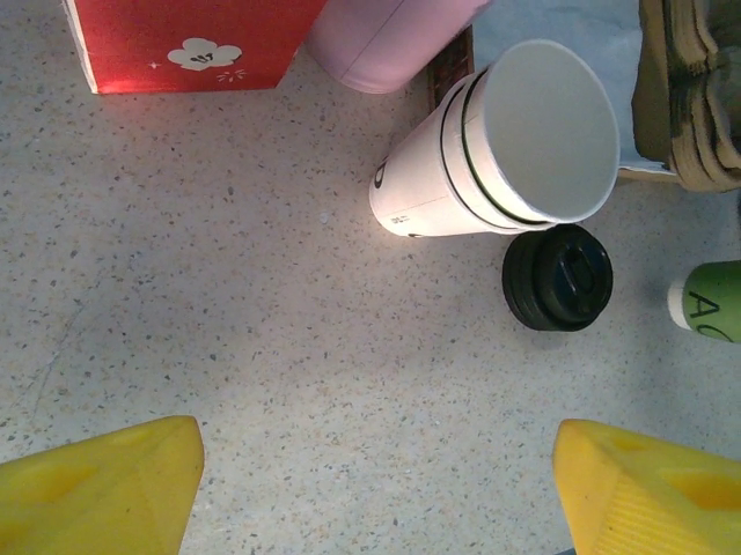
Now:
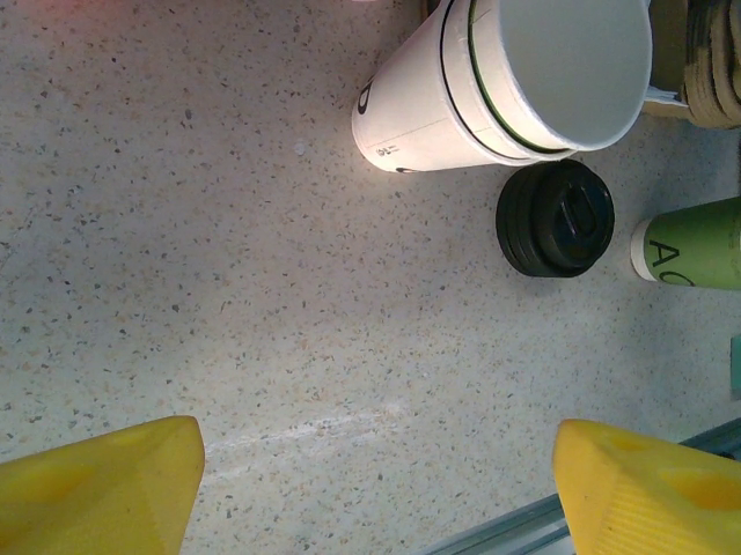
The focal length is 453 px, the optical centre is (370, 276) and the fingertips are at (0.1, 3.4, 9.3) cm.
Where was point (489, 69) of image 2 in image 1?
[478, 159]
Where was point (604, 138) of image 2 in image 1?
[582, 211]
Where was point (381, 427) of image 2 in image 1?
[396, 472]
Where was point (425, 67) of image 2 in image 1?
[429, 154]
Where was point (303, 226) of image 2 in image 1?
[326, 284]
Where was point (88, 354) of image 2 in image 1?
[137, 397]
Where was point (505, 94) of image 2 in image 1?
[492, 179]
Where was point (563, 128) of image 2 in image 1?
[542, 205]
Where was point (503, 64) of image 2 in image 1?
[488, 157]
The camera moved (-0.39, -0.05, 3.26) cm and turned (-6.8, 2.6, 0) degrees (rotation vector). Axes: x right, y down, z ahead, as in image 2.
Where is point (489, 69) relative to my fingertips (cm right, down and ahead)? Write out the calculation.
In image 1: (478, 159)
Lens distortion: small
Corrected for the turn = (478, 159) rotated by (6.8, -2.6, 0) degrees = (460, 101)
Parallax in y = 101 - 69 = 32 px
Pixels from centre = 101 - 276 = -175 px
Depth = (focal length * move down - pixels from centre * move ahead) / parallax = (453 * (-0.05) - (-175) * 3.26) / 32 = (-22.65 - (-570.5)) / 32 = 547.85 / 32 = 17.1 cm
Right of the camera = (x - centre x) * depth / focal length = (489 - 370) * 17.1 / 453 = 4.5 cm
Down from the camera = (y - centre y) * depth / focal length = (69 - 276) * 17.1 / 453 = -7.8 cm
From the fingertips = (right, down, depth) - fingertips = (4.5, -7.8, 17.1) - (0.1, 3.4, 9.3) = (4.4, -11.2, 7.8) cm
Would closing now pinch that exact spot? no
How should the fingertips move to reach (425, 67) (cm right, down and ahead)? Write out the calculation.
In image 1: (429, 154)
Lens distortion: small
Corrected for the turn = (429, 154) rotated by (6.8, -2.6, 0) degrees = (410, 95)
Parallax in y = 95 - 67 = 28 px
Pixels from centre = 95 - 276 = -181 px
Depth = (focal length * move down - pixels from centre * move ahead) / parallax = (453 * (-0.05) - (-181) * 3.26) / 28 = (-22.65 - (-590.06)) / 28 = 567.41 / 28 = 20.3 cm
Right of the camera = (x - centre x) * depth / focal length = (425 - 370) * 20.3 / 453 = 2.5 cm
Down from the camera = (y - centre y) * depth / focal length = (67 - 276) * 20.3 / 453 = -9.4 cm
From the fingertips = (right, down, depth) - fingertips = (2.5, -9.4, 20.3) - (0.1, 3.4, 9.3) = (2.4, -12.8, 11.0) cm
Would closing now pinch that exact spot? no
